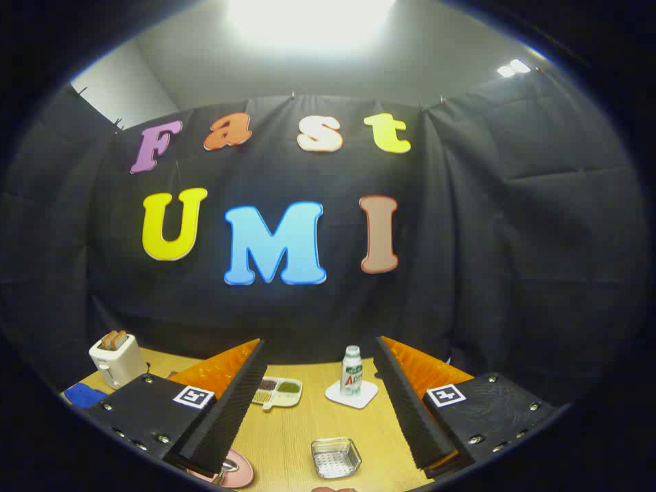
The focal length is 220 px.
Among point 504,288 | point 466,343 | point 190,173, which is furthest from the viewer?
point 190,173

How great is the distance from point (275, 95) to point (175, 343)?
1286 millimetres

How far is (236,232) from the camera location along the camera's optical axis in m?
0.726

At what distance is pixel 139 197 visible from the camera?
657mm

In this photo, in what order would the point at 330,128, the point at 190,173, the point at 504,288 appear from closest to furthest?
the point at 504,288 < the point at 190,173 < the point at 330,128

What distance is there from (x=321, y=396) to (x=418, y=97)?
152.3 cm

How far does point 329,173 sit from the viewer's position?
0.787m

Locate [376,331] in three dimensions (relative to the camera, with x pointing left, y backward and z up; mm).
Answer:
(-187, -791, -377)

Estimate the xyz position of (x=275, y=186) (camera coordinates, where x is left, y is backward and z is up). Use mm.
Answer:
(187, -755, 245)

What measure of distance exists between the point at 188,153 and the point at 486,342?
1.382m

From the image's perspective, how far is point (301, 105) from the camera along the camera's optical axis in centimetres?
78.2

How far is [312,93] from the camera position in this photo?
31.10 inches

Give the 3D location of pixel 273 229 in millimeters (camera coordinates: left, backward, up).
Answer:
(185, -748, 64)

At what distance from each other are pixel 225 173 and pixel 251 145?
162 mm

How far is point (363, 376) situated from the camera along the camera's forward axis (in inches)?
24.11

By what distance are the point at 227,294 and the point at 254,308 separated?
0.364 feet

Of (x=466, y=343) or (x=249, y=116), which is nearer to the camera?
(x=466, y=343)

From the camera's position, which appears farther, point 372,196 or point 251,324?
point 372,196

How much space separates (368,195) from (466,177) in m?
0.405

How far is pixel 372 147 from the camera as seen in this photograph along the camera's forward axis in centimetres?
81.9

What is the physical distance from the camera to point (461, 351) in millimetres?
639

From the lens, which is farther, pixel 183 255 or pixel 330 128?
pixel 330 128

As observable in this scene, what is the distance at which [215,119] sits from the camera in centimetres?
72.3
